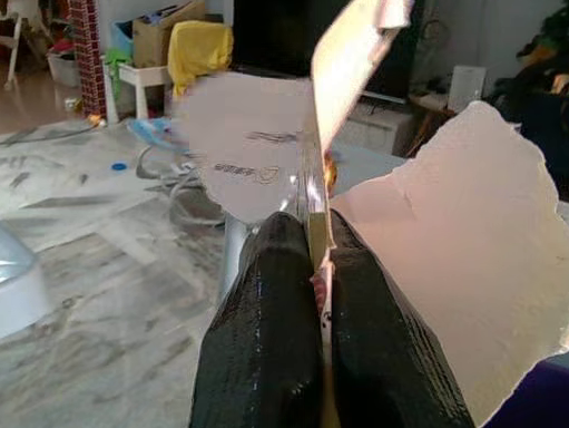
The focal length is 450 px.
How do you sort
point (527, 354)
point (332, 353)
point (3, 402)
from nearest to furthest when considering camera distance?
point (332, 353)
point (527, 354)
point (3, 402)

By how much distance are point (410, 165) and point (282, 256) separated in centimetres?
7.2

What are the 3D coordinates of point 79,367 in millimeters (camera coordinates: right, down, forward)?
(-503, 376, 1097)

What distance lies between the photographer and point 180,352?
116.8 cm

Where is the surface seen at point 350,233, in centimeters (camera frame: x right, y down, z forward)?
(1.1, 0.3, 8.1)

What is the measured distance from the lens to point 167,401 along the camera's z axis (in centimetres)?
104.8

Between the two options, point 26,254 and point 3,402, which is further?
point 3,402

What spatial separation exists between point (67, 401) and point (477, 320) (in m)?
1.136

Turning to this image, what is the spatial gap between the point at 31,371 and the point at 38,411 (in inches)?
4.76

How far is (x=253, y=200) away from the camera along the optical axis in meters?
0.128

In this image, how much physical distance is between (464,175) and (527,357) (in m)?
0.047

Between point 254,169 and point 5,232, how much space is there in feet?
1.112

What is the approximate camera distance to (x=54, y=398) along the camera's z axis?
40.03 inches

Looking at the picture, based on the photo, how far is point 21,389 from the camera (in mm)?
1028

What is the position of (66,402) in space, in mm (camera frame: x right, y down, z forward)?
(-494, 427, 1012)

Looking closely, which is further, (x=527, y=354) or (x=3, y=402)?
(x=3, y=402)

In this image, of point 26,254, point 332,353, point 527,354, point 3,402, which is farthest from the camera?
point 3,402

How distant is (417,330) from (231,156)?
0.284ft

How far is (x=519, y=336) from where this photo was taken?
0.306ft

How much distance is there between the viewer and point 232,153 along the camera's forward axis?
5.35 inches

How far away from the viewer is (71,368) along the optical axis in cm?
109.2

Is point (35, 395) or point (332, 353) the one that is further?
point (35, 395)

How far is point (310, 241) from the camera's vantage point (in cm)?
7.9
